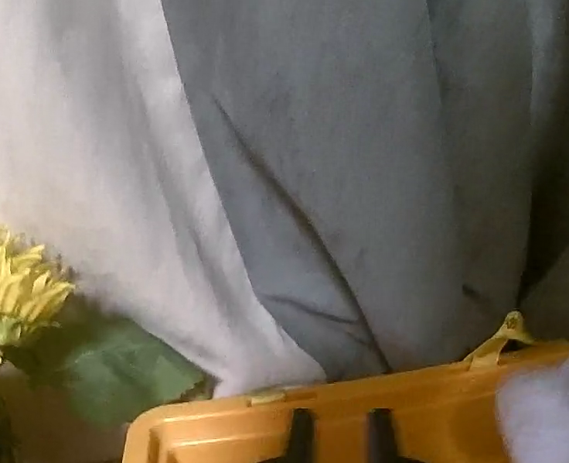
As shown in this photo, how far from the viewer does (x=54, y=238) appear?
252 mm

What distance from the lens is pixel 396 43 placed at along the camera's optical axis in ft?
0.690

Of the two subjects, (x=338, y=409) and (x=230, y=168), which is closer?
(x=338, y=409)

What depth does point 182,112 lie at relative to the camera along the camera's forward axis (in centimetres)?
30.9

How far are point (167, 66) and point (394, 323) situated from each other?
226 millimetres

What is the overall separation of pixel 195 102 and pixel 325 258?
0.139 m

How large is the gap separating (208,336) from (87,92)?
0.167 meters

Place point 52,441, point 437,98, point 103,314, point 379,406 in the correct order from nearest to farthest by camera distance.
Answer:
point 437,98 < point 379,406 < point 103,314 < point 52,441

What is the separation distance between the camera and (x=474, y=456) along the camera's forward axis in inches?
10.68

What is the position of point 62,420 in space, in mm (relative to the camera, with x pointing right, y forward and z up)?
(-167, 302, -130)

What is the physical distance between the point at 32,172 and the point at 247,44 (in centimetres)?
13.4

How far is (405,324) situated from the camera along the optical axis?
0.295m

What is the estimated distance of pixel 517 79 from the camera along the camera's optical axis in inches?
9.36

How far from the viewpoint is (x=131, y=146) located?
10.18 inches

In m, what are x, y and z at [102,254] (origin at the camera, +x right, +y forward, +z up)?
(-0.104, 0.259, -0.010)

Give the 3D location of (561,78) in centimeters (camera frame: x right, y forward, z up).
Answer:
(19.4, 29.0, 11.8)

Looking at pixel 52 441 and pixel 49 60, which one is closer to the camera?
pixel 49 60

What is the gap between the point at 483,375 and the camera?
0.256 m

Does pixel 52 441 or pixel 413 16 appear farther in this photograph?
pixel 52 441

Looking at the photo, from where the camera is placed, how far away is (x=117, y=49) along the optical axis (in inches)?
10.25

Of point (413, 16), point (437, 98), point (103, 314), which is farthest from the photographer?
point (103, 314)

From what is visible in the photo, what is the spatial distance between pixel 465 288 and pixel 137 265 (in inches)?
8.34

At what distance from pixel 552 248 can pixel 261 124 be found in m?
0.210
